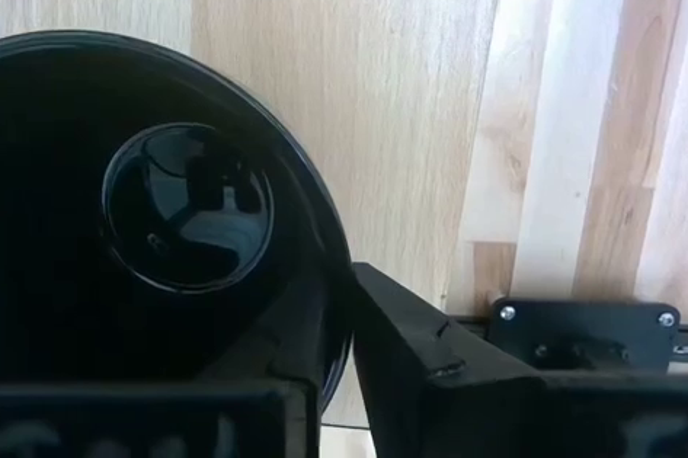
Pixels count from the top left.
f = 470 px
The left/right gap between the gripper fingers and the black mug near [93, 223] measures 0.076 m left.
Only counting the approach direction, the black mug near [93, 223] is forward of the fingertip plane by 0.049 m.
